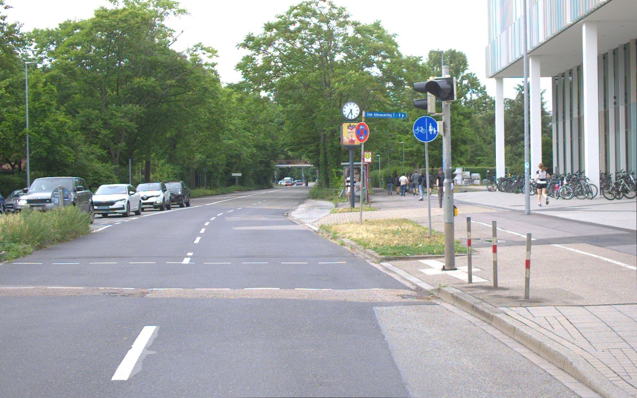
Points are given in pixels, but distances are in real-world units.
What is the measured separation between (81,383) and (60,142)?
59.1 m

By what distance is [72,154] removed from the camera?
223ft

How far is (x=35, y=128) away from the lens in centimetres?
6676

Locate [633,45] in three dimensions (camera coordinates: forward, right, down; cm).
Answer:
(6102, 1703, -796)

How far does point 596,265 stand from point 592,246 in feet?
13.5

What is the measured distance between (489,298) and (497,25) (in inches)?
2683

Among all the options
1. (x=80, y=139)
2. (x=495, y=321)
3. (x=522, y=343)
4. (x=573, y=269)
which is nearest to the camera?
(x=522, y=343)

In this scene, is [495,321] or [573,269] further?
[573,269]

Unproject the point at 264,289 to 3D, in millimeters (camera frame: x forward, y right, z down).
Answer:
(16108, -739, 1335)

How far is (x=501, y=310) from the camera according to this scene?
40.9ft

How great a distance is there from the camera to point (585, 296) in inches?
537

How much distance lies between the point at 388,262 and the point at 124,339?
1030cm

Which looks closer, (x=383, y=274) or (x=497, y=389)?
(x=497, y=389)

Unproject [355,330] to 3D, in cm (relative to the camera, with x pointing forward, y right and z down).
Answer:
(1175, 41, 139)

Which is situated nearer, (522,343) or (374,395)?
(374,395)

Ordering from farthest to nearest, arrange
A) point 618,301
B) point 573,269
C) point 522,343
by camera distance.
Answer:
1. point 573,269
2. point 618,301
3. point 522,343

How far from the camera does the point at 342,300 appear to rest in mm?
14673

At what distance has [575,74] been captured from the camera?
75.4 meters

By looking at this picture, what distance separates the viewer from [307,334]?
11.5 metres

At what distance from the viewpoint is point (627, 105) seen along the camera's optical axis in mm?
63541

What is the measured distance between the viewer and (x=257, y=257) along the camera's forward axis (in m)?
22.7

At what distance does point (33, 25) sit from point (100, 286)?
214 ft

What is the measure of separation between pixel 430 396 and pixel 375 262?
13274 millimetres
